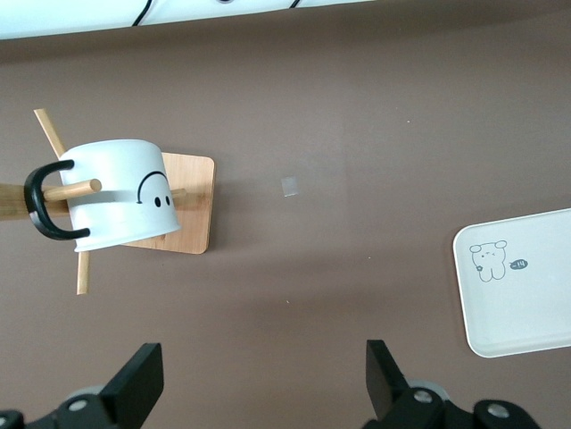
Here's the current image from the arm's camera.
Would you say the surface at (388, 67) lies more than 1 m from where the camera is?
Answer:
no
The surface at (470, 303) is less than 0.35 m from camera, true?
Answer:
no
What's the range from the camera to the surface at (311, 61)? Reply in plain English.
Answer:
0.554 m or so.
